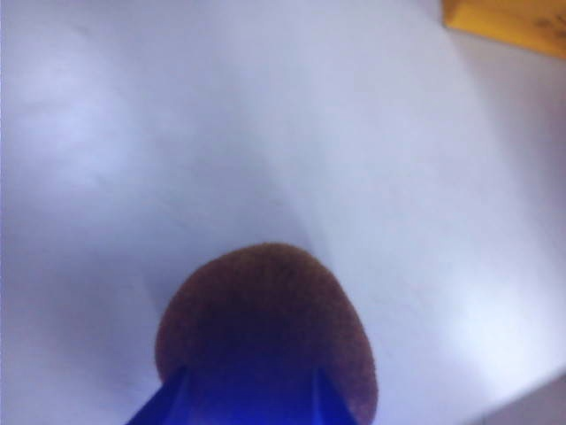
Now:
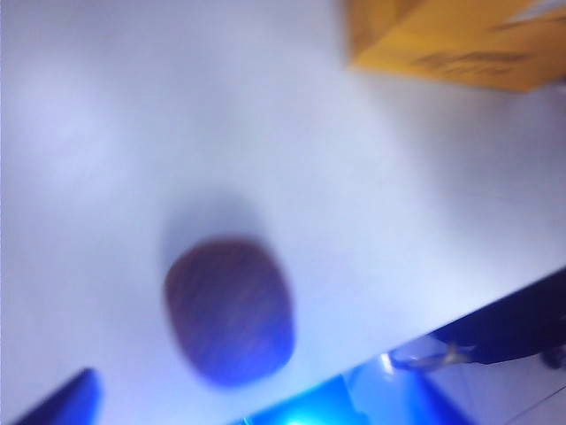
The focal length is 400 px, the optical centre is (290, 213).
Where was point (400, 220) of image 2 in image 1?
[488, 240]
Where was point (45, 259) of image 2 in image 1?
out of view
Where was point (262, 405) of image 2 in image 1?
out of view
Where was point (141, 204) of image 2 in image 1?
[123, 214]
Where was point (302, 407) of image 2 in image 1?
out of view
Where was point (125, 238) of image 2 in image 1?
[97, 266]
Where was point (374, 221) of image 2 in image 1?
[455, 242]
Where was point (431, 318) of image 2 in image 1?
[525, 376]
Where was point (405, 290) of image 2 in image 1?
[494, 339]
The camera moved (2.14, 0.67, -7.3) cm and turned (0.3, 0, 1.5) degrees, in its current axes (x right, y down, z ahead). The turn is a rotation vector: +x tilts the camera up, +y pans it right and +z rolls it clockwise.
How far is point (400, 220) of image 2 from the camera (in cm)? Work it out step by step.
In image 1: (488, 240)
Lens distortion: small
Without the rotation = (488, 240) rotated by (-0.3, 0, -1.5) degrees = (489, 237)
Shift in x = 489 - 400 = 89 px
Pixels from centre = 489 - 290 = 199 px
Depth = (focal length · move right - pixels from centre · move ahead) / shift = (400 · 2.14 - 199 · (-7.3)) / 89 = (856 - (-1452.7)) / 89 = 2308.7 / 89 = 25.9 cm
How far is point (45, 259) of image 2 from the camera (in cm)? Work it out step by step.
In image 1: out of view, so can't triangulate
Depth ≈ 19.4 cm
